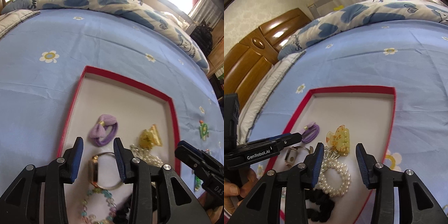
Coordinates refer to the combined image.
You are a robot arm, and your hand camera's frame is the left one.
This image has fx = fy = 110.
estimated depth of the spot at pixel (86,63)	21.2 centimetres.
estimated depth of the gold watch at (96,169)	11.6 centimetres.
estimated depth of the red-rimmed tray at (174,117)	21.5 centimetres.
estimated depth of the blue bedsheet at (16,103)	12.3 centimetres.
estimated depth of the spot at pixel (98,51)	24.4 centimetres.
